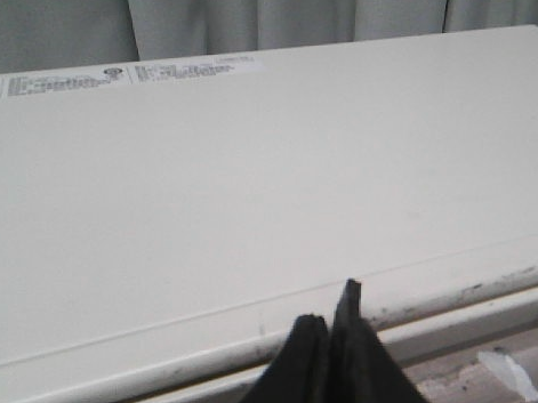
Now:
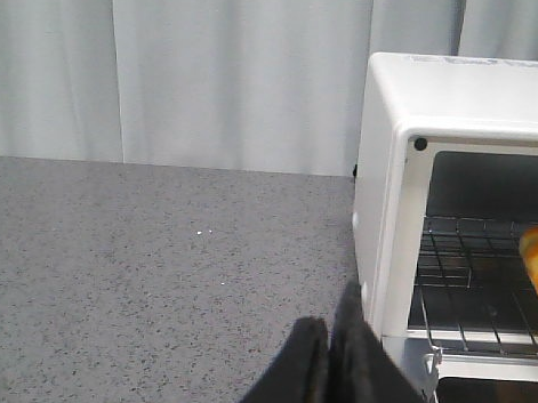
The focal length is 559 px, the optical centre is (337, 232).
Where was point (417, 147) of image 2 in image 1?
out of view
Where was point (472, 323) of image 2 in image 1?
out of view
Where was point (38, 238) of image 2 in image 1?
out of view
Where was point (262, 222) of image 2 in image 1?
out of view
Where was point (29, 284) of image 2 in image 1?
out of view
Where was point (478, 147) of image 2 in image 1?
out of view
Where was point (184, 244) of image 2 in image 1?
out of view
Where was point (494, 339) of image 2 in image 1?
out of view
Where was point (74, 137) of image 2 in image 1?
out of view
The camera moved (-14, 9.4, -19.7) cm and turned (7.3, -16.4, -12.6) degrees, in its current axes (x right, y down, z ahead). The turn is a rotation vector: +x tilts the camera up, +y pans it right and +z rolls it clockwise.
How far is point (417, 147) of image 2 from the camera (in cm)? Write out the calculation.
Match in image 1: out of view, so can't triangulate
Depth by eye ≈ 33.5 cm
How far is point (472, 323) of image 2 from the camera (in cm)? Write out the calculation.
Match in image 1: out of view, so can't triangulate
Depth by eye ≈ 44.5 cm
